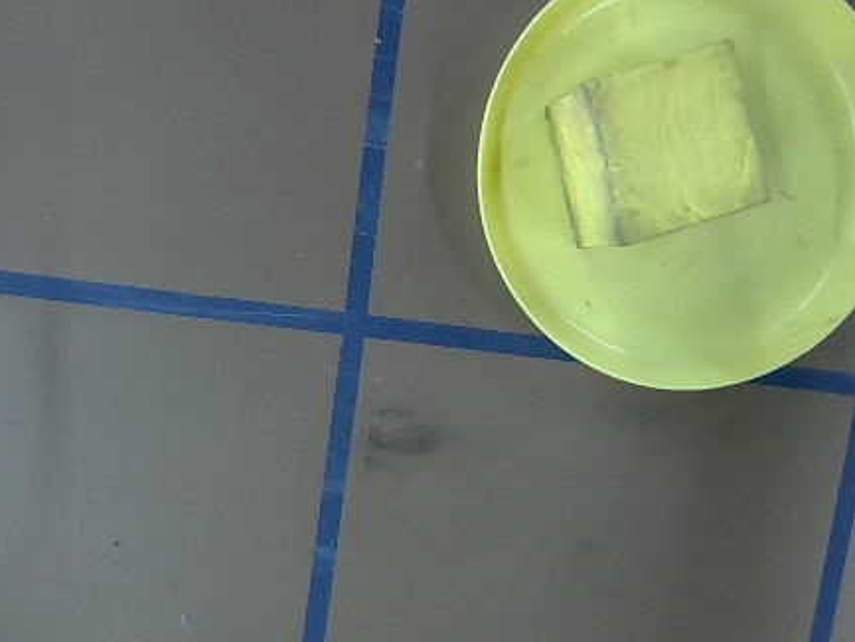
[request] Would the yellow cube at [654, 141] go between two walls 10 centimetres apart? Format: JSON
[reply] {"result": true}
[request] The yellow plate at [715, 303] or the yellow cube at [654, 141], which one's closer? Format: JSON
[reply] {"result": "yellow cube"}
